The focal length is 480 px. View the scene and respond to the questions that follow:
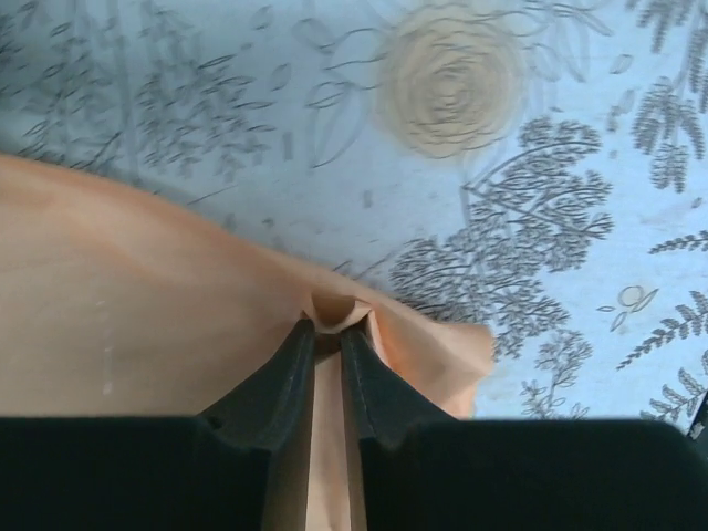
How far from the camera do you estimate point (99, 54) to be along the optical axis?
0.427 feet

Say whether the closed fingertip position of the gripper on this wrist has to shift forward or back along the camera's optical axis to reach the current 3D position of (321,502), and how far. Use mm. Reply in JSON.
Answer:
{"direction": "forward", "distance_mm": 28}

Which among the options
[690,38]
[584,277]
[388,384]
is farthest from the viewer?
[584,277]

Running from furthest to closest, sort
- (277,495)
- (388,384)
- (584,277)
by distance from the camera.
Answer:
(584,277), (388,384), (277,495)

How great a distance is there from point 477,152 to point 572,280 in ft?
0.175

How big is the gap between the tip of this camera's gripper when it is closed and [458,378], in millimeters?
50

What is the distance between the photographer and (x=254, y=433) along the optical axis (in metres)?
0.068

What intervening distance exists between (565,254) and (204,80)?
0.121m

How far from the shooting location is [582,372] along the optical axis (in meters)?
0.168

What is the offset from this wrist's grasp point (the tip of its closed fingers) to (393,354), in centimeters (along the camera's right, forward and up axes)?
(2.0, 1.0, -0.9)

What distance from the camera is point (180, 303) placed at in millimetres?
156

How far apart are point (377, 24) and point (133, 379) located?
139mm

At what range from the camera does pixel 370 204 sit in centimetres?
14.6

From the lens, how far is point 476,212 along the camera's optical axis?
0.147m

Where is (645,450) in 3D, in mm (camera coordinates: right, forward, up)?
(20, 33, -13)

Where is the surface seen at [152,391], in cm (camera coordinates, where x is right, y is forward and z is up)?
(-7.2, 16.6, -4.5)

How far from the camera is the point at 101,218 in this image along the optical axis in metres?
0.144

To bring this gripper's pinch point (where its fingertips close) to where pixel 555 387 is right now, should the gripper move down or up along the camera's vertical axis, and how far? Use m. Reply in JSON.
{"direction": "down", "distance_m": 0.023}

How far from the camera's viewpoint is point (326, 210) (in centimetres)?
14.7

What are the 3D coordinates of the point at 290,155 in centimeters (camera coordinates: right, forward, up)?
(-1.9, 14.1, 3.3)

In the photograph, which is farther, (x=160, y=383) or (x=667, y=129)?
(x=160, y=383)

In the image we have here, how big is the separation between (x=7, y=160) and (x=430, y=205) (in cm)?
12.8

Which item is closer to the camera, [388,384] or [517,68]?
[388,384]

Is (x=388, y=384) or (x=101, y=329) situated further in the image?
(x=101, y=329)

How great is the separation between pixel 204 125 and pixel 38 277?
2.98 inches

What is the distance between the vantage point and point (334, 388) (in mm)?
157

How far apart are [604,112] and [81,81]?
149 millimetres
